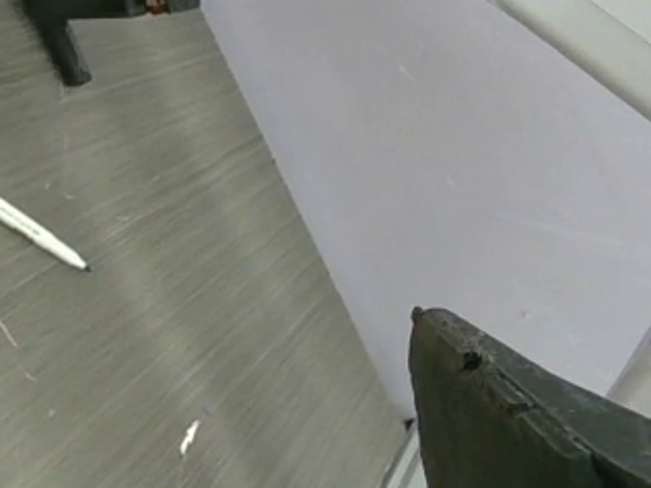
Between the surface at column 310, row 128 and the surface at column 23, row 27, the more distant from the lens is the surface at column 310, row 128.
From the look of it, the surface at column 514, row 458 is 10.1 cm from the camera.
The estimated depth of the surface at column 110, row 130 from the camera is 59.2 cm.
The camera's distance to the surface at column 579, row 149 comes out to 73.9 cm.
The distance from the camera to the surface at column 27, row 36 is 54.9 cm.
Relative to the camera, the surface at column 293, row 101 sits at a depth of 79.6 cm.
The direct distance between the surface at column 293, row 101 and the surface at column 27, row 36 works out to 29.5 cm.
